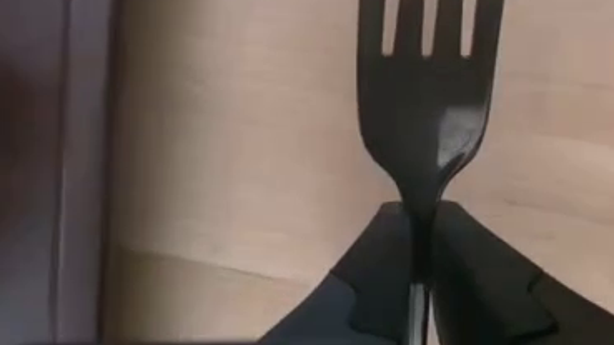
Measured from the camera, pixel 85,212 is 12.0 centimeters away.
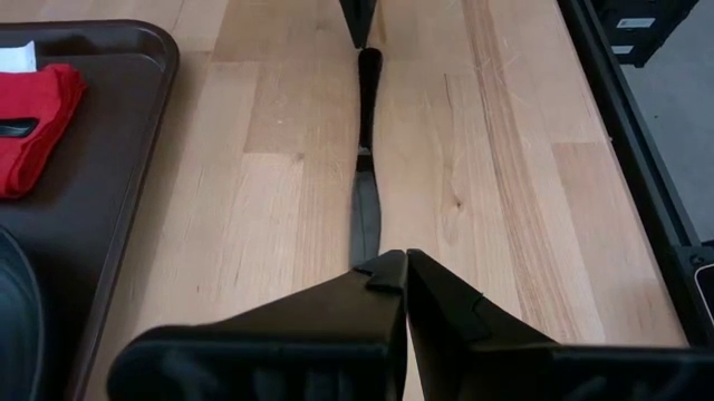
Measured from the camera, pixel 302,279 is 22.6 centimeters away.
